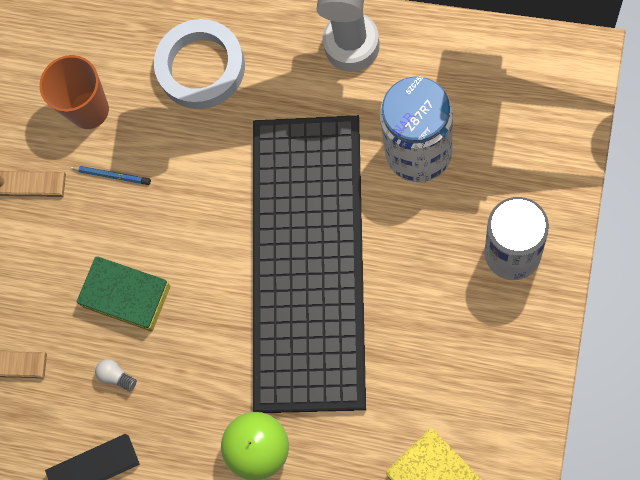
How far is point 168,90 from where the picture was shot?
154.5cm

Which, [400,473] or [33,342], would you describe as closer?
[400,473]

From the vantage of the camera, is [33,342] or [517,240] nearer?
[517,240]

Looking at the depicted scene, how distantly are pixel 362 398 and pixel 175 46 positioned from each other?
500 millimetres

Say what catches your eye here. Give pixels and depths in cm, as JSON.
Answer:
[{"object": "can", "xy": [515, 238], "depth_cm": 135.1}, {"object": "keyboard", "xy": [308, 266], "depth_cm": 147.5}]

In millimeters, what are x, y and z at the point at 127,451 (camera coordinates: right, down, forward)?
(-220, 242, 1436)

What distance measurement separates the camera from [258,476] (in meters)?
1.382

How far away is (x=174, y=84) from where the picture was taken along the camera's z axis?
1.547m

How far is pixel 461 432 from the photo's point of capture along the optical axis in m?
1.422

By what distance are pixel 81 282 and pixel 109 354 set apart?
0.097m

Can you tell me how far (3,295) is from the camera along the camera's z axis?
1.521m

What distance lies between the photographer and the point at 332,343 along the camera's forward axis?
1447 mm

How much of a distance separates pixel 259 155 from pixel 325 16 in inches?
7.84

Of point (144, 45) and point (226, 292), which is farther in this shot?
point (144, 45)

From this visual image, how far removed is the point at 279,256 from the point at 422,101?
10.13 inches

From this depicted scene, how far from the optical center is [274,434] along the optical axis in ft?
4.533

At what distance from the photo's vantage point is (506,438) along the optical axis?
141.6 centimetres

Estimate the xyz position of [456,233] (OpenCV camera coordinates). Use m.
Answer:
(0.162, -0.008, 1.485)
